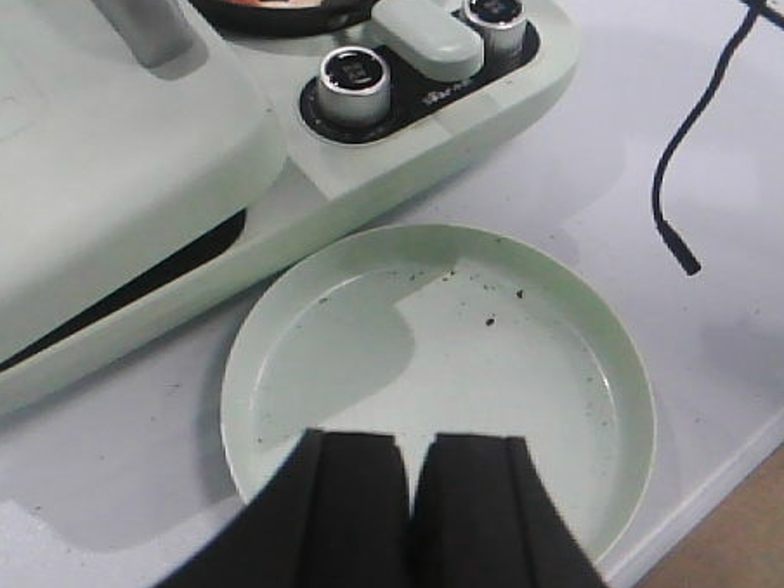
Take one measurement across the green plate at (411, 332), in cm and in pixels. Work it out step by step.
Real span ≈ 18.5 cm
Edges: (235, 343), (652, 414)
Span in the image = √((652 - 235)² + (414 - 343)²) = 423 px
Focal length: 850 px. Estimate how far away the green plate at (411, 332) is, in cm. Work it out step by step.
Distance from the camera = focal length · real span / span in the image = 850 · 18.5 / 423 = 37.2 cm
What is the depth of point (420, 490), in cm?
10.2
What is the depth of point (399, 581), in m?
0.082
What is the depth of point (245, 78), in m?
0.324
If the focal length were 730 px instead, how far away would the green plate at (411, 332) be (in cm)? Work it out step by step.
Distance from the camera = focal length · real span / span in the image = 730 · 18.5 / 423 = 31.9 cm
